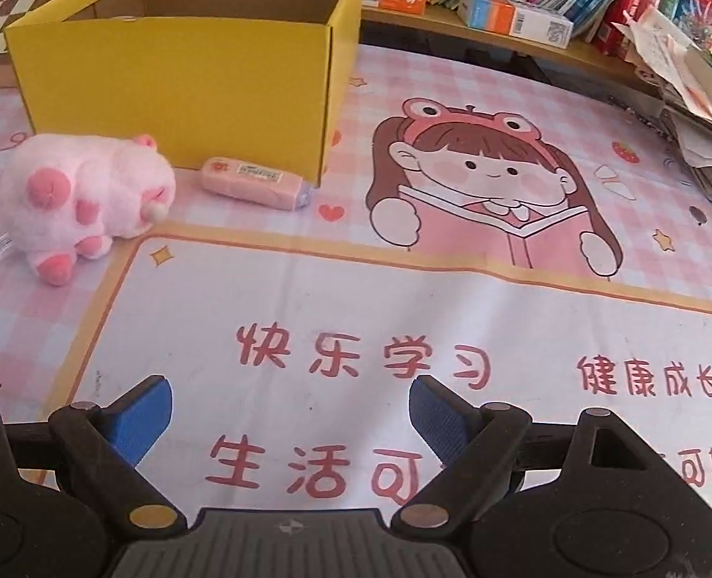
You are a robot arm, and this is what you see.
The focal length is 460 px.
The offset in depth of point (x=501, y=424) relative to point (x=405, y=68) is -14.8 inches.
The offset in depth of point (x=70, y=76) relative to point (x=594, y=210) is -4.0 inches.
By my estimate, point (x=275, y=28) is 8.8 inches from the camera.
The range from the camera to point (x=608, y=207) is 14.2 inches.
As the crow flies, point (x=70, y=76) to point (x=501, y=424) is 12.9 inches.
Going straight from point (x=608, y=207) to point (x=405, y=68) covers 10.3 inches.
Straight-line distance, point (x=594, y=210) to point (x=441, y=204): 5.8 inches.
